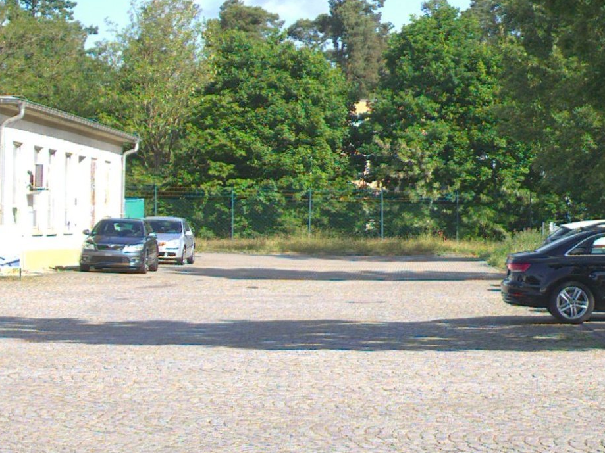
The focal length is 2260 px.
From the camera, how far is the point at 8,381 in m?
21.1

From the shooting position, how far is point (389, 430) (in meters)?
16.4

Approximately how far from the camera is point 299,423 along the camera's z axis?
17.1 metres

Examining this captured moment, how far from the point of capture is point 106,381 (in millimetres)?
21284

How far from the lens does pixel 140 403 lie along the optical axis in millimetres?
18913

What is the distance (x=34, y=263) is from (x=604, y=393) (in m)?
34.0

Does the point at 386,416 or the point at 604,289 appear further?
the point at 604,289

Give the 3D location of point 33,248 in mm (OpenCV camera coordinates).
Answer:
(-6253, 524, 52865)

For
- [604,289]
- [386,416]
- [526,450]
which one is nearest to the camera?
[526,450]

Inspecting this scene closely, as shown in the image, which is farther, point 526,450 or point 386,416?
point 386,416

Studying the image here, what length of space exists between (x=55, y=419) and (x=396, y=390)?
3.88 metres

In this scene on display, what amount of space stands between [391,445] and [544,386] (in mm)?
5611

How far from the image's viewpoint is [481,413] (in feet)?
59.2

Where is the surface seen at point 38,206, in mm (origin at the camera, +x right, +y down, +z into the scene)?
(-6718, -503, 58005)

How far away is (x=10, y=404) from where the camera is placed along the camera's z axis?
1873 cm

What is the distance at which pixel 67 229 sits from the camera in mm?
61526

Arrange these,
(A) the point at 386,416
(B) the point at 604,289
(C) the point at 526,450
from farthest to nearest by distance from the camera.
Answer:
(B) the point at 604,289 → (A) the point at 386,416 → (C) the point at 526,450

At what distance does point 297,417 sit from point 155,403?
66.1 inches

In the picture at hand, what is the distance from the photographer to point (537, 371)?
23094mm

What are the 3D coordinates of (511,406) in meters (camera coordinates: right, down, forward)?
(1.74, 1.49, 18.68)

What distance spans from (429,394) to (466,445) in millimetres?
4542

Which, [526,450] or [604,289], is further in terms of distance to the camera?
[604,289]

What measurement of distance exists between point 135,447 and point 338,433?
165 cm
